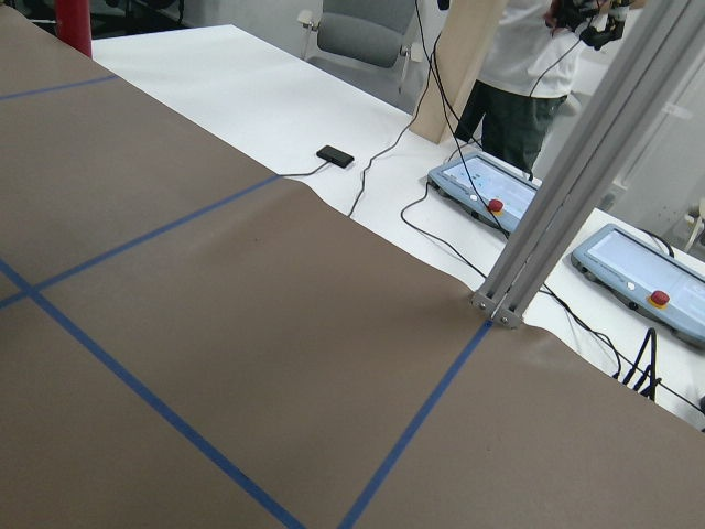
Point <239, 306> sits 55cm from the camera.
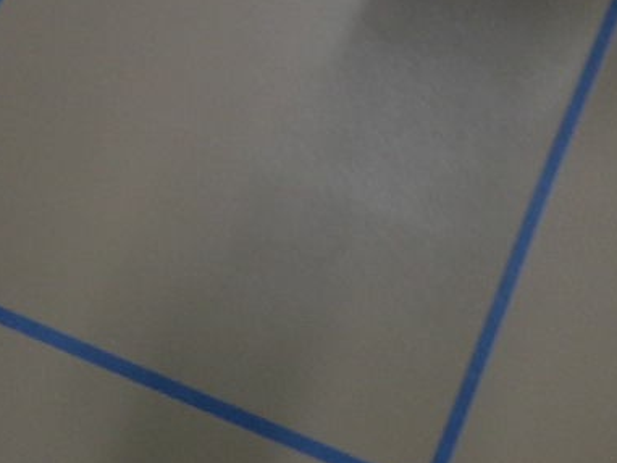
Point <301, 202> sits 48cm from the camera.
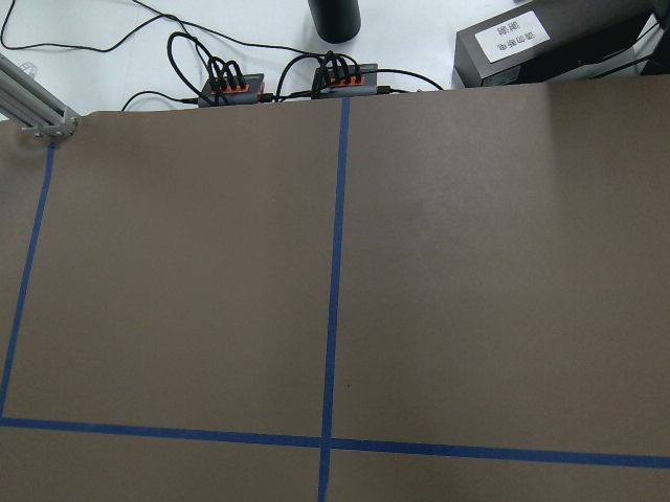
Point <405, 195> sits 55cm from the camera.
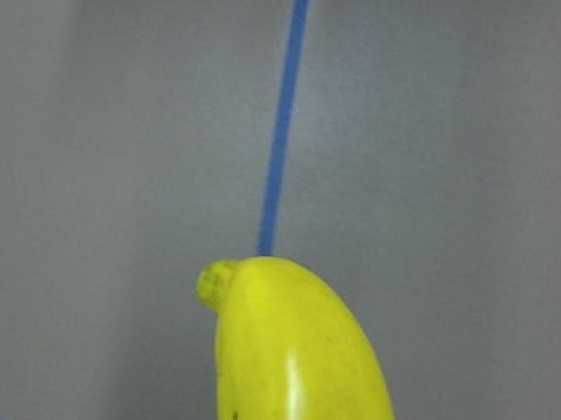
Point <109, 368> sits 44cm from the camera.
